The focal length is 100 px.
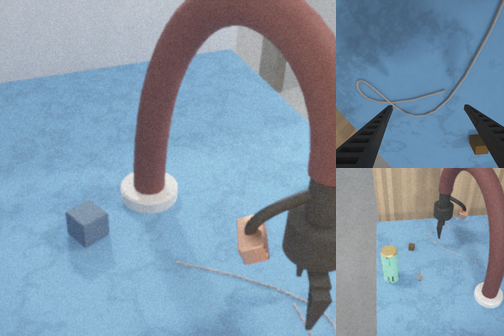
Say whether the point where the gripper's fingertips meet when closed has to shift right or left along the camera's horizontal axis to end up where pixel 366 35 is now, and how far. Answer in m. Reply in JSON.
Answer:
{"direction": "left", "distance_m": 0.074}

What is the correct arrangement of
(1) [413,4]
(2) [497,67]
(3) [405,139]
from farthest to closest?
(3) [405,139]
(2) [497,67]
(1) [413,4]

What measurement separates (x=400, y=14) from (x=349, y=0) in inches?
2.19

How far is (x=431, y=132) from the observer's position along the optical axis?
0.177 metres

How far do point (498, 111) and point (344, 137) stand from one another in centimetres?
59.7

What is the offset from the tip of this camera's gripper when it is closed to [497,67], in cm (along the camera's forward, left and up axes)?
(2.1, -9.5, 4.7)

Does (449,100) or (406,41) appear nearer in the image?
(406,41)

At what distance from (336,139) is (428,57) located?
0.549 metres

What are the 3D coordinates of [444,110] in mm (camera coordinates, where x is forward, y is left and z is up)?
(158, -41, -44)

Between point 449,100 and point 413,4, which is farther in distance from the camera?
point 449,100

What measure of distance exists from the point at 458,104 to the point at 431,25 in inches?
4.62

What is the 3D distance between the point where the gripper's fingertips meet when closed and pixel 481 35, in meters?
0.105

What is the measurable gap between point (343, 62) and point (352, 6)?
0.223ft

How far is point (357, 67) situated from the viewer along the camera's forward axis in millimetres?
133

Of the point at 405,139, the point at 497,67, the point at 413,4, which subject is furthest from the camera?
the point at 405,139

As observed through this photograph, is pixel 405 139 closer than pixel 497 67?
No

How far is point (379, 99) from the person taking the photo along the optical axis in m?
0.152

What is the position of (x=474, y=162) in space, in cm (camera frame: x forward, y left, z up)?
(20.8, -11.7, -16.9)

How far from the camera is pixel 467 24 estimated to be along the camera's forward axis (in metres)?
0.110

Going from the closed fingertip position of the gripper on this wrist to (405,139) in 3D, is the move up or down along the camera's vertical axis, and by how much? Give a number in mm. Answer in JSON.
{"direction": "down", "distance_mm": 81}

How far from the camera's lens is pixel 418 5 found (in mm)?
105

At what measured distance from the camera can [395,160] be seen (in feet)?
0.692

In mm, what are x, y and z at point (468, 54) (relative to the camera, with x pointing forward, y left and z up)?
(123, -62, 37)

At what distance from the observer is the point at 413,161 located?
21.1 centimetres

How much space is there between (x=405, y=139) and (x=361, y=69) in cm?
14.9

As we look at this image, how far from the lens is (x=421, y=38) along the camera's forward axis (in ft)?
0.385

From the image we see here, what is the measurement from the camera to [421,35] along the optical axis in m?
0.116
